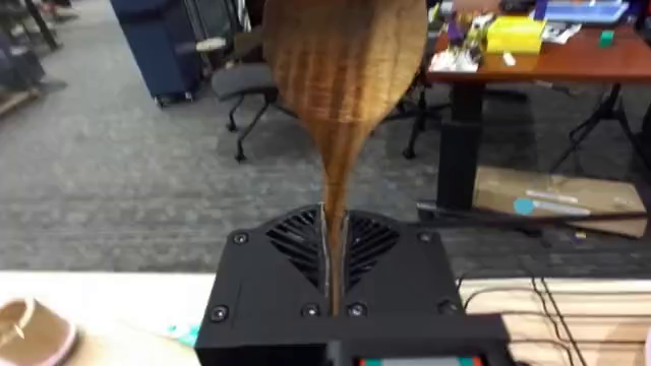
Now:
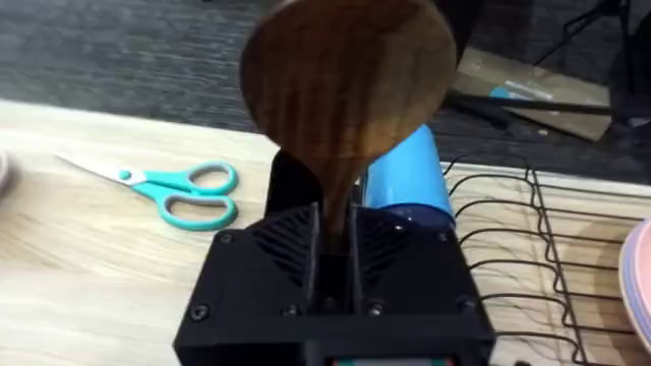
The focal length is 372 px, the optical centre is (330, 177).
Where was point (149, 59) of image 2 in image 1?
[192, 217]
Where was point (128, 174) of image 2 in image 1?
[174, 327]
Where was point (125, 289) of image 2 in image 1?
out of view
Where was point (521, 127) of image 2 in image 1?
[556, 233]
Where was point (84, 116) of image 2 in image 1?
[140, 278]
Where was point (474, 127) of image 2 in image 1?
[506, 240]
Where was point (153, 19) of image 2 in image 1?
[196, 183]
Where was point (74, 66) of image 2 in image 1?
[128, 232]
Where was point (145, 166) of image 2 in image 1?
[189, 316]
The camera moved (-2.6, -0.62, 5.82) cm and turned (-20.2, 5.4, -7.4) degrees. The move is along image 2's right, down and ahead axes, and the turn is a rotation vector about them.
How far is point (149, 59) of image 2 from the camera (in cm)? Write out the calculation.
Match in image 1: (192, 217)
Lens distortion: small
Corrected for the turn = (192, 217) rotated by (20.2, -5.4, 7.4) degrees = (149, 61)
Parallax in y = 61 - 59 = 2 px, too small to triangulate
Estimated depth ~ 174.1 cm
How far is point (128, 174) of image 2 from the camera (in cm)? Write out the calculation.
Match in image 1: (174, 327)
Lens distortion: small
Corrected for the turn = (174, 327) rotated by (20.2, -5.4, 7.4) degrees = (133, 170)
Parallax in x = 133 - 128 = 5 px, too small to triangulate
Estimated depth ~ 36.5 cm
